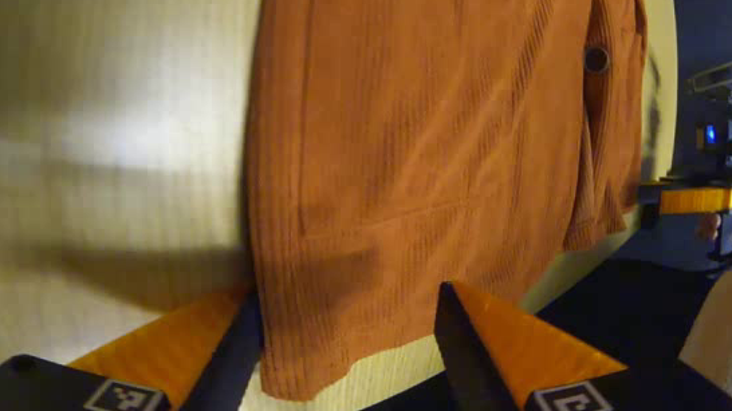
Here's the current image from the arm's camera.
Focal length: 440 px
Q1. Give an estimate of the distance between pixel <496, 339> and pixel <700, 8>.
[a] 25.7cm
[b] 84.7cm
[c] 38.2cm
[d] 56.9cm
A1. [b] 84.7cm

Q2. What's the depth to pixel <158, 392>?
[a] 12.8cm
[b] 37.0cm
[c] 21.8cm
[d] 7.5cm
A2. [d] 7.5cm

Q3. So how far away from us is pixel <361, 166> in this picture?
[a] 30.5cm
[b] 14.7cm
[c] 7.1cm
A3. [b] 14.7cm

Q4. Depth estimate for pixel <271, 6>, please.
[a] 11.1cm
[b] 7.0cm
A4. [a] 11.1cm

